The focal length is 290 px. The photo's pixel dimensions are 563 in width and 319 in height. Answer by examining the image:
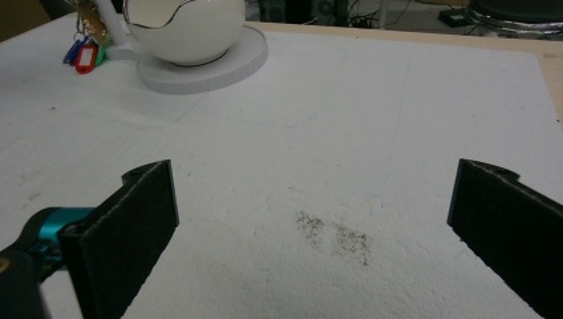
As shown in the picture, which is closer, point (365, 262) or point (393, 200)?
point (365, 262)

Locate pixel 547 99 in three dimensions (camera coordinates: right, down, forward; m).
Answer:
(0.239, -0.054, 0.257)

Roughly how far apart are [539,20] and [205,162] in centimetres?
103.8

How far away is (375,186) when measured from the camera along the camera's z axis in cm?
20.7

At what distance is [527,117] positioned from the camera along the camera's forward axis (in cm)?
24.3

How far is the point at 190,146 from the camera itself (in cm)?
25.8

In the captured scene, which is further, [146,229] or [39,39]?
[39,39]

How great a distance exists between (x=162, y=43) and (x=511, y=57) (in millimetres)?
373

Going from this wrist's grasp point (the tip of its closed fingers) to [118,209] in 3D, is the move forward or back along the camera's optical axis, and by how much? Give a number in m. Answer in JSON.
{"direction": "back", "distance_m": 0.048}

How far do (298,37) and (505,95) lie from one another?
25.2 cm

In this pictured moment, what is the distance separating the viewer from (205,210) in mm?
207

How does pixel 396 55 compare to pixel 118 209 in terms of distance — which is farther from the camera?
pixel 396 55

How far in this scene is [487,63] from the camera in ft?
1.01

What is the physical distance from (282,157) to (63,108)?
0.27 meters

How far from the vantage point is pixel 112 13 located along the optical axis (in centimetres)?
39.5

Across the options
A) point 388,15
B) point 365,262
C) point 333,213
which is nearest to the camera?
point 365,262

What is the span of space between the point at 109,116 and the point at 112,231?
292 mm

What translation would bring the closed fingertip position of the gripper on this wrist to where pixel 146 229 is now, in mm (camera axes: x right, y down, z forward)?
(-44, 12, -38)

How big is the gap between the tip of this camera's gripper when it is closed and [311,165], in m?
0.12

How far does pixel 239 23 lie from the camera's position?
1.068ft

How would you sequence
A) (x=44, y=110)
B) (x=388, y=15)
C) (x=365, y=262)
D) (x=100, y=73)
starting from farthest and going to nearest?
(x=388, y=15)
(x=100, y=73)
(x=44, y=110)
(x=365, y=262)

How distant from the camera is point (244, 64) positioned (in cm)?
33.1

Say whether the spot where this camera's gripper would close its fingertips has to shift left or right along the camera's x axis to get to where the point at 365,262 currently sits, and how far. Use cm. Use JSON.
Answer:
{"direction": "right", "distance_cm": 4.1}

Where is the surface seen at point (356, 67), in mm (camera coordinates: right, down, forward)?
(86, -105, 328)

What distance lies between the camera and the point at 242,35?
0.39m

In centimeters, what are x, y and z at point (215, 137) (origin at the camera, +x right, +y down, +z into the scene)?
(-6.0, -2.0, 26.4)

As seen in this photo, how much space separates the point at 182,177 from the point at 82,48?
31.0 centimetres
